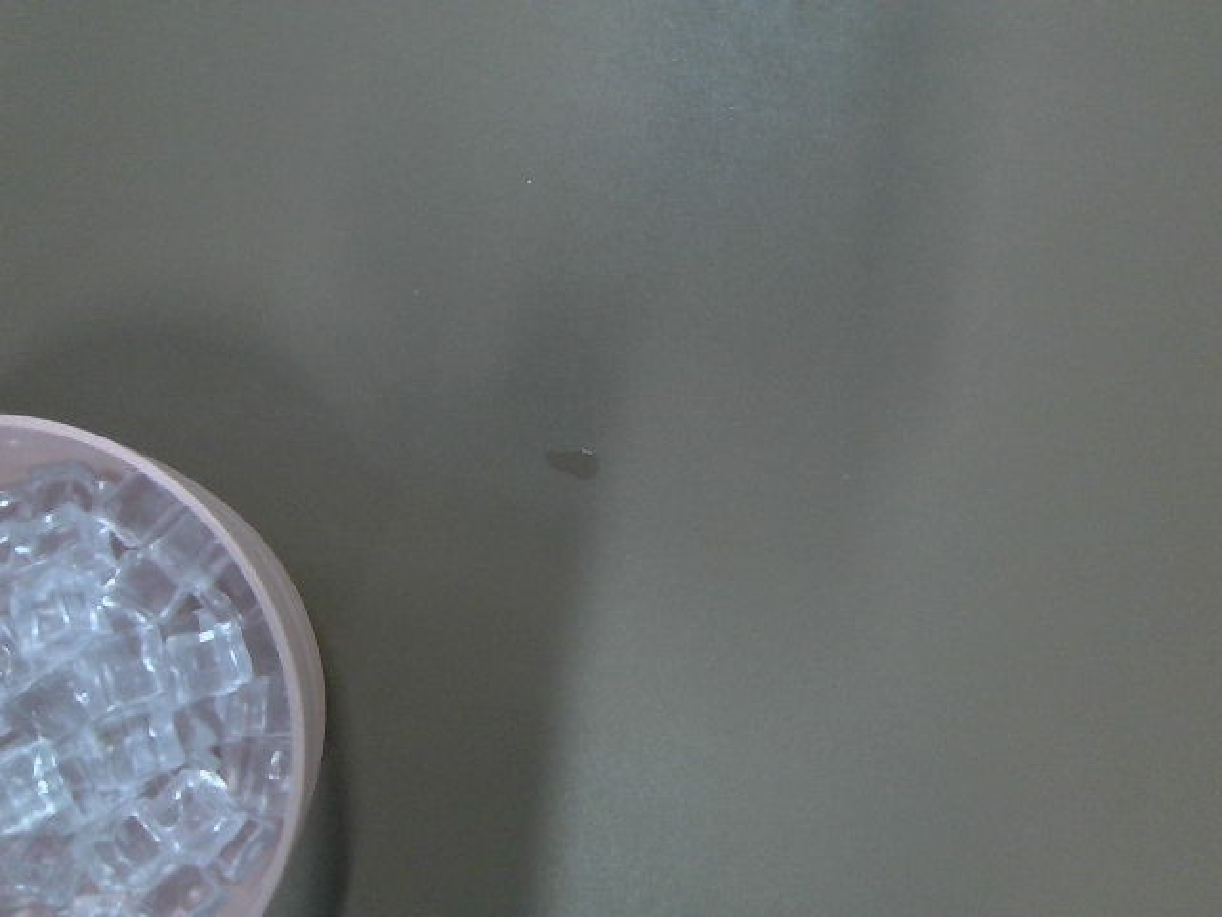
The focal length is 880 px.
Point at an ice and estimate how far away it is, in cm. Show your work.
Pixel: (138, 511)
Edges: (116, 488), (161, 533)
Apparent size = sqrt((161 - 116)^2 + (533 - 488)^2) = 64 px
Actual size: about 2.2 cm
Depth = focal length * actual size / apparent size = 880 * 2.2 / 64 = 30.3 cm
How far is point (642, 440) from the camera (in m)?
0.36
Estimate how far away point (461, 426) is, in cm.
36.1
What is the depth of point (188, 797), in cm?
30.5
